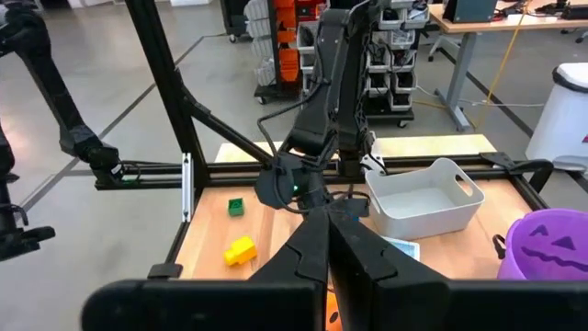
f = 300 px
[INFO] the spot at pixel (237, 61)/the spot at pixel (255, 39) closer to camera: The spot at pixel (255, 39).
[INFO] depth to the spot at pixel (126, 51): 4.3 meters.
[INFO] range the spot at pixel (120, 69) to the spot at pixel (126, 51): 0.7 meters.
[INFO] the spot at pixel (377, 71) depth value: 2.1 meters.
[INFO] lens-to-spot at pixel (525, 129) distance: 2.2 meters.
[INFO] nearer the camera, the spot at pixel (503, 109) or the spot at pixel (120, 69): The spot at pixel (503, 109).
